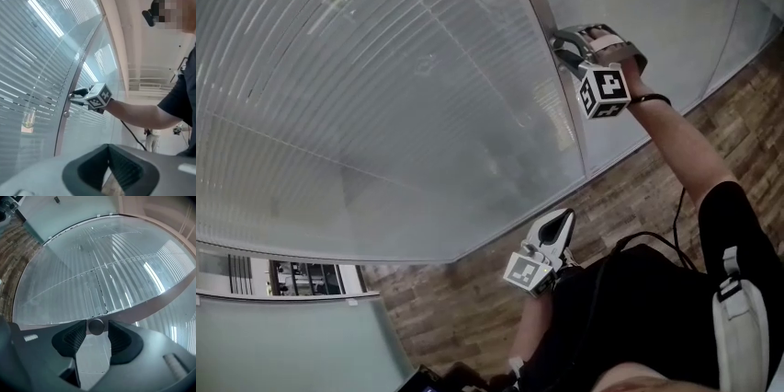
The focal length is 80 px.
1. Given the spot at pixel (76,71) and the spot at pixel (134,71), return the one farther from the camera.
spot at pixel (134,71)
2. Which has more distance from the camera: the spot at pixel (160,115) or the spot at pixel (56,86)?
spot at pixel (56,86)
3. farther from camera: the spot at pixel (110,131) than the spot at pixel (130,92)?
no
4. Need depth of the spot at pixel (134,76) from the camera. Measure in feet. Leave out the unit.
10
